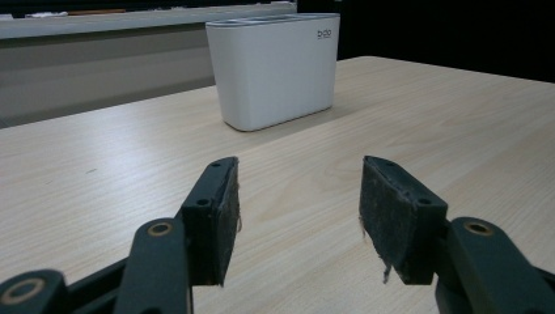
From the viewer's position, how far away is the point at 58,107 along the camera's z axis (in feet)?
4.38

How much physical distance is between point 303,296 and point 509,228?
0.461 ft

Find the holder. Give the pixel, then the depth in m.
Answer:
(275, 67), 0.296 m

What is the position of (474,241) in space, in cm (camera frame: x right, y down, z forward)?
(4.3, 1.8, 6.2)

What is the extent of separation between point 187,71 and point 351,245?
64.33 inches

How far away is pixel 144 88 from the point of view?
1514 millimetres

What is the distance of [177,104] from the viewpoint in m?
0.42

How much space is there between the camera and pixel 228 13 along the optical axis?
140.8 cm

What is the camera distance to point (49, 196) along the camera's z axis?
0.745 feet

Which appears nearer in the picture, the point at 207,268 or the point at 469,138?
the point at 207,268

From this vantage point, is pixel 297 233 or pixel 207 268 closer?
pixel 207 268

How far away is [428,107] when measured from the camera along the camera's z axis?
1.194ft

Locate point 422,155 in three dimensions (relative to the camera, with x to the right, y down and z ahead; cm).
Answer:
(13.4, -0.2, 26.2)

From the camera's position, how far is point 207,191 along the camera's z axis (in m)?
0.08

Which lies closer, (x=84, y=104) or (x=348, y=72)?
(x=348, y=72)

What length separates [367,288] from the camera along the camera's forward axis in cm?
14.6

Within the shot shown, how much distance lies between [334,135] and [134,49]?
1451 millimetres

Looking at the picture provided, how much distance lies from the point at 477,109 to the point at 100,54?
60.50 inches
